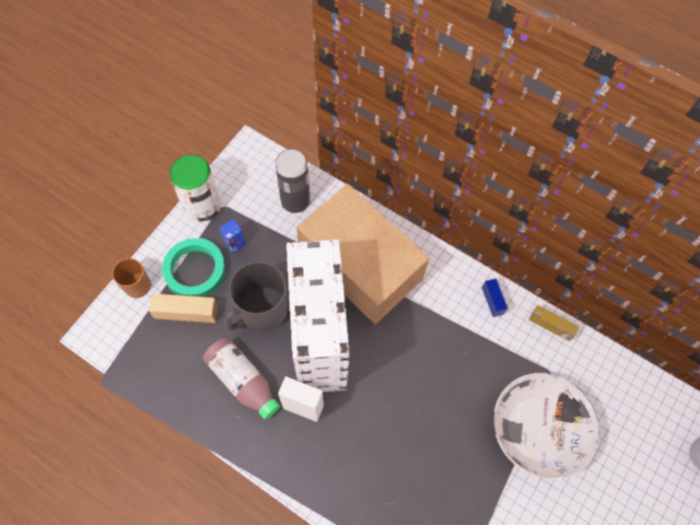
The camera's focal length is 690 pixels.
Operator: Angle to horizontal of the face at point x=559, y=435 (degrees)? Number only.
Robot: 0
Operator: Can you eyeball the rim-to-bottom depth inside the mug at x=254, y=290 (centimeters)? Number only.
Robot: 10
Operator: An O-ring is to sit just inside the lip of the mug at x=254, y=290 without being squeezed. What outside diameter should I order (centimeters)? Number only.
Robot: 8
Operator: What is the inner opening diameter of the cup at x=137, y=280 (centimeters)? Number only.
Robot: 5
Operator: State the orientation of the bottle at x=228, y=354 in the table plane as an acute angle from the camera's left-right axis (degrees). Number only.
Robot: 47
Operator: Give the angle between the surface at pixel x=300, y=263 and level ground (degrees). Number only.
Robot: 0
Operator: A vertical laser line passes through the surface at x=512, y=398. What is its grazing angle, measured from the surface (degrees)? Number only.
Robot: 44
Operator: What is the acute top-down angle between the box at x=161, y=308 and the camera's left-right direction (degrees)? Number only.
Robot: 4
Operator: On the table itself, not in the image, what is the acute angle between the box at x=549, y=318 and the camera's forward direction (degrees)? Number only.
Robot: 63
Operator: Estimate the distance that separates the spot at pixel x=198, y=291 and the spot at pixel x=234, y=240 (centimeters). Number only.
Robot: 10
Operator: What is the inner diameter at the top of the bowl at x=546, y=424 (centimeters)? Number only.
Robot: 15
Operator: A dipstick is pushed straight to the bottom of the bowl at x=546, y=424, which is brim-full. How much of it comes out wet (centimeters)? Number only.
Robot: 4
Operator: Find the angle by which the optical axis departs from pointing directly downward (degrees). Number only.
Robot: 23
